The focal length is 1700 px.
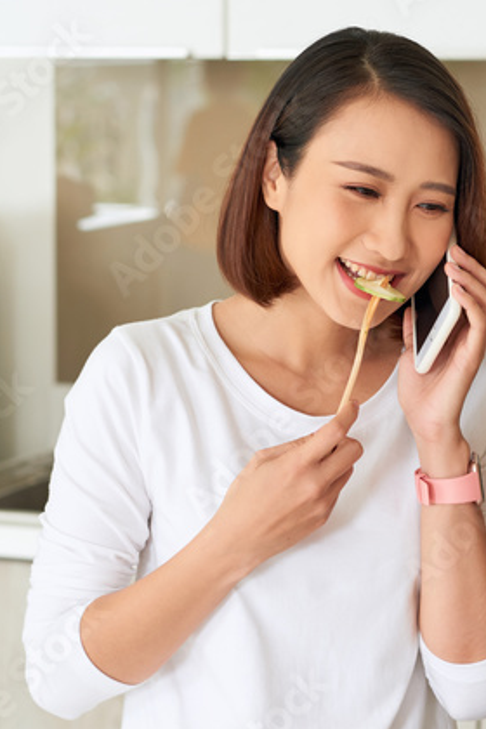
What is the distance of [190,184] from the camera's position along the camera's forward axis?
10.2ft

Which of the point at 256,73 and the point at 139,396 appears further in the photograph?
the point at 256,73

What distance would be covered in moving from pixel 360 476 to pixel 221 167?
1646mm

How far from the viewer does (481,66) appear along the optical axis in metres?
2.89

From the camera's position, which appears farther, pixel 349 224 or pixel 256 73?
pixel 256 73

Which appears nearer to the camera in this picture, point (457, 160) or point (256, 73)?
point (457, 160)

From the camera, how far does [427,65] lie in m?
1.43

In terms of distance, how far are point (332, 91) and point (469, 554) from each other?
40cm

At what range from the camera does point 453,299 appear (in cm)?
142

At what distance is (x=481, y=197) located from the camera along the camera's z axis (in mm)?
1469

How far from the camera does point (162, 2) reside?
2674mm

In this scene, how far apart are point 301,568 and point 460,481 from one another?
15 centimetres

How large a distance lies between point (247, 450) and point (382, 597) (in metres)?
0.17

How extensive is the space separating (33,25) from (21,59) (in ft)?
1.41

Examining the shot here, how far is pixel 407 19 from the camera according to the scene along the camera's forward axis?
253cm

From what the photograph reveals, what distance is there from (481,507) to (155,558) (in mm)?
286

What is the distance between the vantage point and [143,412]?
1.46 m

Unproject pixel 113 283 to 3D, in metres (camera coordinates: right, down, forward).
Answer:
(-0.24, -0.15, 3.18)

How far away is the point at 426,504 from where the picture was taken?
4.67ft

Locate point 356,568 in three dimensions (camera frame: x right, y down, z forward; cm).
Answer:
(10, 17, 145)

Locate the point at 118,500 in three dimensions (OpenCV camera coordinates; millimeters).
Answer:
(-103, 113, 1458)
